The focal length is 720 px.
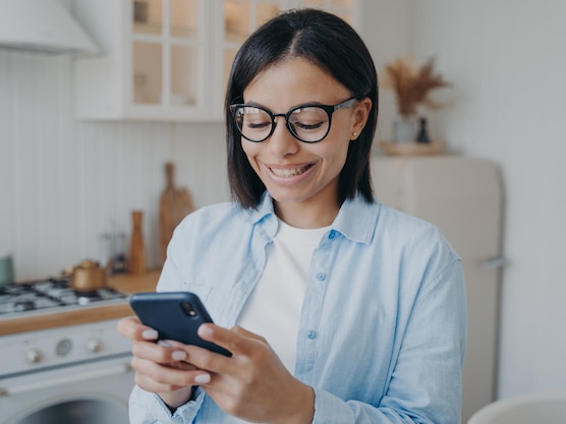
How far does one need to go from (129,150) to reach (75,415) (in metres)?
1.12

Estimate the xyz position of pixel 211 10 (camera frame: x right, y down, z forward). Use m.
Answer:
(-0.28, -0.78, 2.78)

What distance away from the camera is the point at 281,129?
45.2 inches

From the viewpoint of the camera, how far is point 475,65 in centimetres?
334

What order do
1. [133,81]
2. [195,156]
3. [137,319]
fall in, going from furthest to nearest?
[195,156]
[133,81]
[137,319]

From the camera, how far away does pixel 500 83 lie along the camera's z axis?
323 cm

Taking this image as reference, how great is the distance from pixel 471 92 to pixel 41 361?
2221mm

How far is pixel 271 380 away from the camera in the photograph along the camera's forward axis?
37.6 inches

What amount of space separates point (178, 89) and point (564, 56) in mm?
1571

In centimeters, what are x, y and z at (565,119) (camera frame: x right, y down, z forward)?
(116, -38, 298)

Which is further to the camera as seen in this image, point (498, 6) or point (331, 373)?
point (498, 6)

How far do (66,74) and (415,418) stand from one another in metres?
2.17

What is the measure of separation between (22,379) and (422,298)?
152cm

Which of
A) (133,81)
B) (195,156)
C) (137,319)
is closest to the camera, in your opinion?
(137,319)

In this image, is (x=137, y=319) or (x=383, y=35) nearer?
(x=137, y=319)

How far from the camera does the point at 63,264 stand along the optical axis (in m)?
2.91

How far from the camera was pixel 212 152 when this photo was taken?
3272mm

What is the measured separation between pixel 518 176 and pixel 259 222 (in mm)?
2135

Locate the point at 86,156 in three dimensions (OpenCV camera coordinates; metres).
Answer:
(-0.79, -0.23, 2.91)

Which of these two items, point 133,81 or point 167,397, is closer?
point 167,397

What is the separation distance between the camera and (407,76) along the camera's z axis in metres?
3.23

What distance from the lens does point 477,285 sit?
10.3ft

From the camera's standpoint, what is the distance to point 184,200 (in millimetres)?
3159
